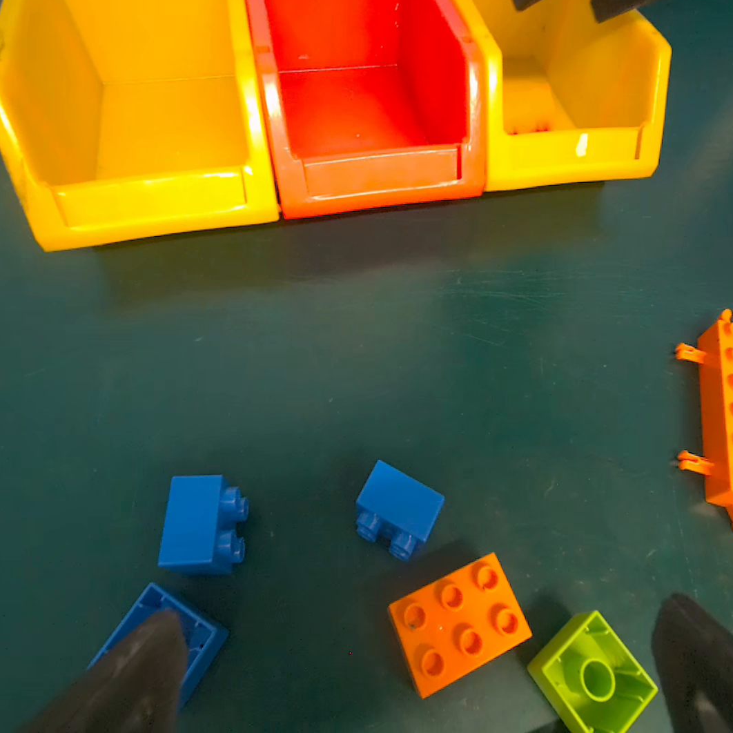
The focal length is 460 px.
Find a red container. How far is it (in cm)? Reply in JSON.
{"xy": [366, 55], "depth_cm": 35.4}
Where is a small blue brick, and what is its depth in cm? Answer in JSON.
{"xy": [398, 506], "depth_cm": 18.4}
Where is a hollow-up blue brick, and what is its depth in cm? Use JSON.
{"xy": [205, 633], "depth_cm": 17.2}
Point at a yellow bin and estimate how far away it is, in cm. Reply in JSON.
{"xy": [117, 92], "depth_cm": 32.3}
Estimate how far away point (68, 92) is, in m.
0.271
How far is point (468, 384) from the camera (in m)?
0.247
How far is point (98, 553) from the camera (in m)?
0.194
